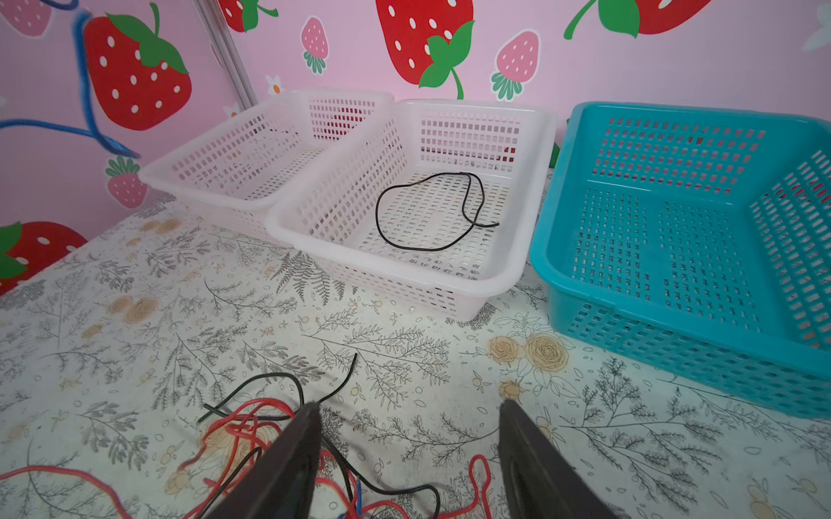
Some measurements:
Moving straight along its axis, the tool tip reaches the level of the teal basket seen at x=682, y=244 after 26.9cm.
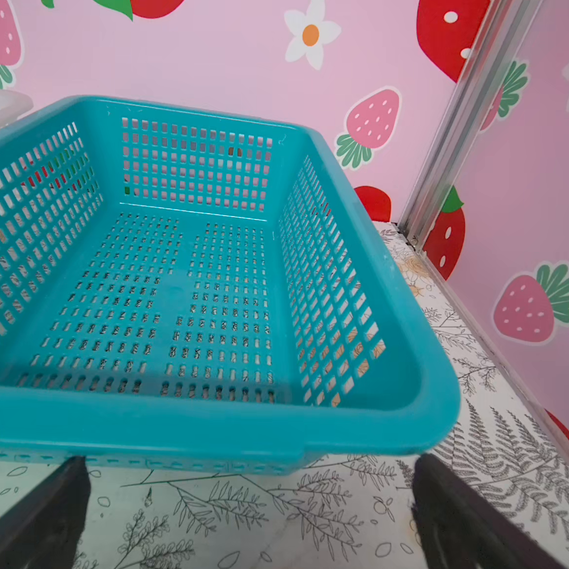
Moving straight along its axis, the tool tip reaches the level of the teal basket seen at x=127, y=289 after 19.3cm.
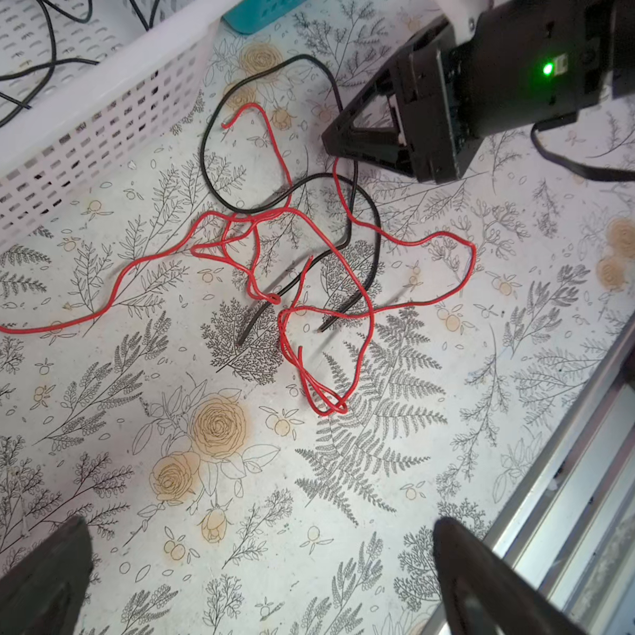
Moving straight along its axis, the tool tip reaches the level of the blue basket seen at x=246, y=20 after 30.3cm.
